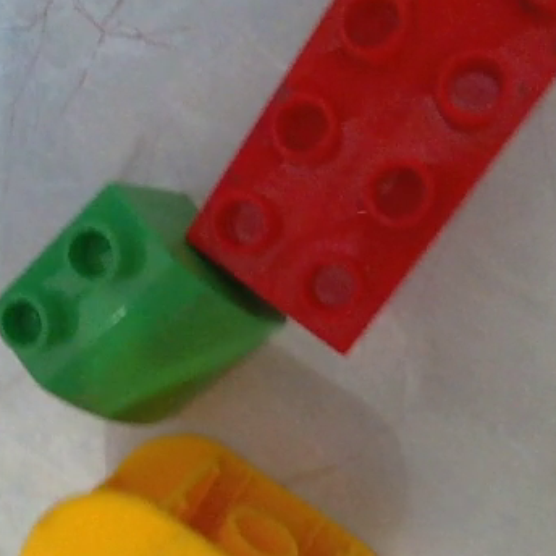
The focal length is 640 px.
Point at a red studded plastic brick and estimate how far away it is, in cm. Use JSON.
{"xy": [445, 37], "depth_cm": 8.2}
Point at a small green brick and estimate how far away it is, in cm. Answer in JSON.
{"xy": [122, 320], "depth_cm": 9.3}
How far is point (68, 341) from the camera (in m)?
0.096
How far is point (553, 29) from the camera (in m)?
0.078
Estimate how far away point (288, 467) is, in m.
0.121
